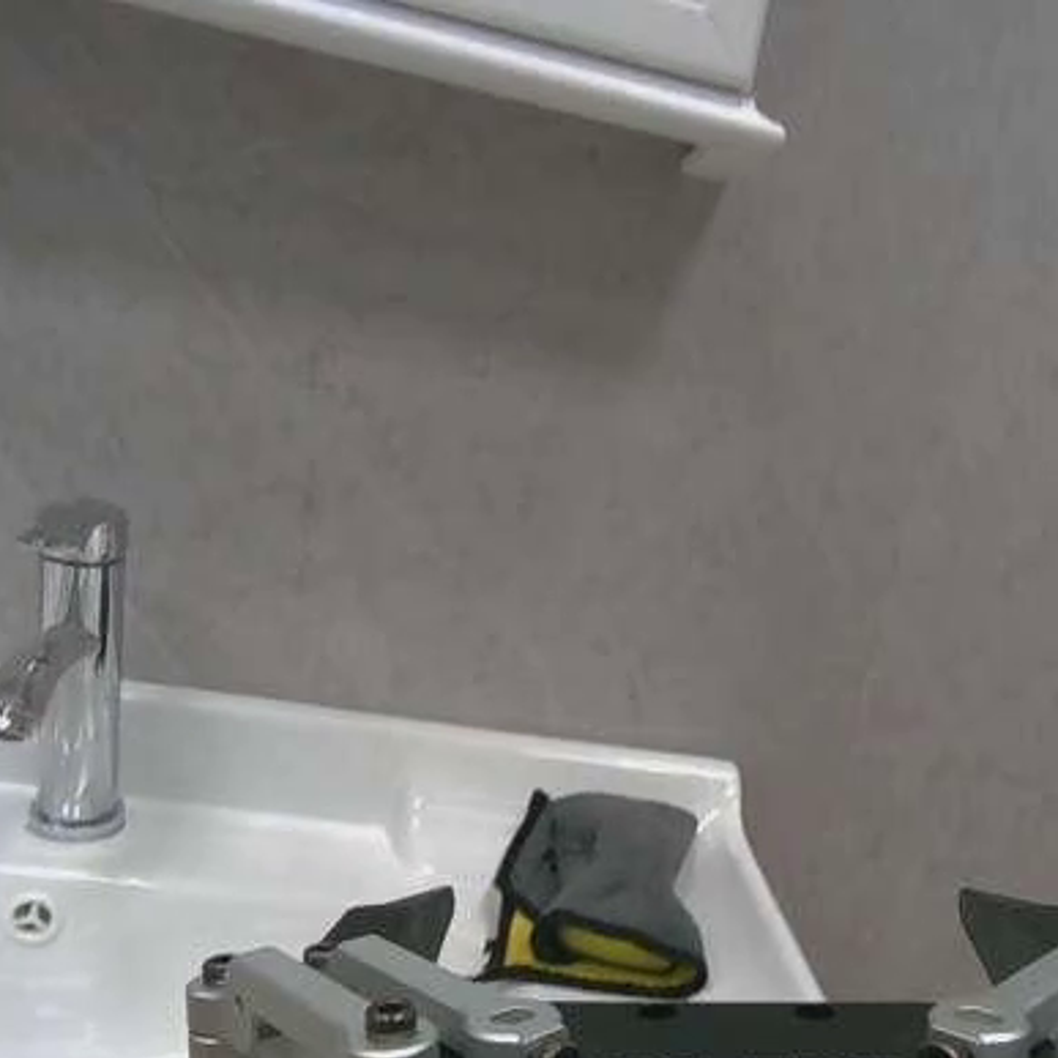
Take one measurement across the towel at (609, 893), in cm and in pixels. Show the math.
Real span ~ 10.9 cm
Endpoints: (495, 880), (686, 902)
Span in pixels = sqrt((686 - 495)**2 + (902 - 880)**2) = 192 px
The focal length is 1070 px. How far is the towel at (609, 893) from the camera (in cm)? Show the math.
Distance from the camera = focal length * real span / span in pixels = 1070 * 10.9 / 192 = 60.7 cm
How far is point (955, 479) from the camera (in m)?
0.69
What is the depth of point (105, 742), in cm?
59.1
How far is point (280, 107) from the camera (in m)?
0.57
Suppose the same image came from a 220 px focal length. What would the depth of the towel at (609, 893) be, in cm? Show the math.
Distance from the camera = focal length * real span / span in pixels = 220 * 10.9 / 192 = 12.5 cm
